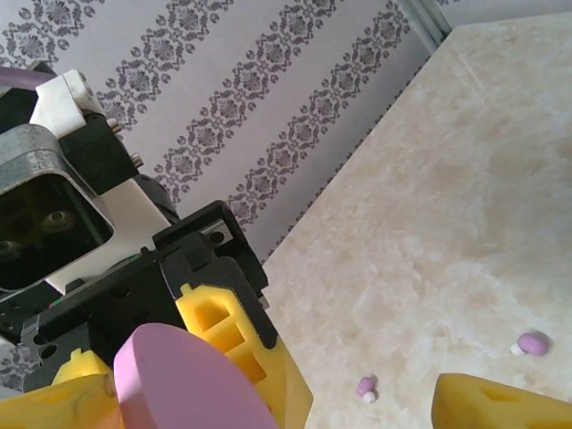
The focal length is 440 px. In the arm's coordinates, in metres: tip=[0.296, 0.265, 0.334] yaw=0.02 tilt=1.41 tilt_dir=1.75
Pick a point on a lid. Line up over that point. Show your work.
Lid: at (201, 415)
Spot straight below the gripper: below the image
Error right in the image ≈ -0.013 m
Error up in the image ≈ -0.004 m
Image right, in the arm's axes = (cos(yaw), sin(yaw)) = (cos(0.02), sin(0.02)) = (1.000, 0.020)
Image up, in the arm's axes = (-sin(yaw), cos(yaw)) = (-0.020, 1.000)
Move = error right × image right + error up × image up = -0.013 × (1.000, 0.020) + (-0.004) × (-0.020, 1.000) = (-0.013, -0.004) m
Goal = tip + move = (0.296, 0.265) + (-0.013, -0.004) = (0.283, 0.261) m
Distance to move = √((-0.013)² + (-0.004)²) = 0.014 m
Lined up before the move (within 0.02 m)? 0.014 < 0.02, so yes
